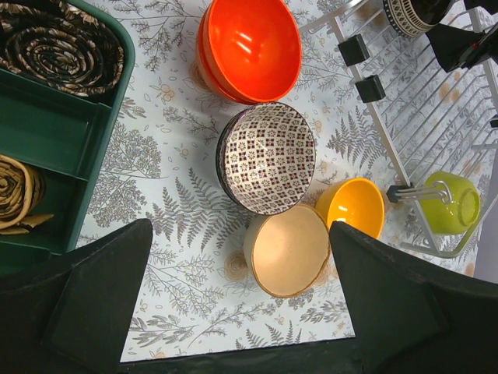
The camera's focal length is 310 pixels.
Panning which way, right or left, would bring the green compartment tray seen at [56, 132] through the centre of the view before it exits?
left
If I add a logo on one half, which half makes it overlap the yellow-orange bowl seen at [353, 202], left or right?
right
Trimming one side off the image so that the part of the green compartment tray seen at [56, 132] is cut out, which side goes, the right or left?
left
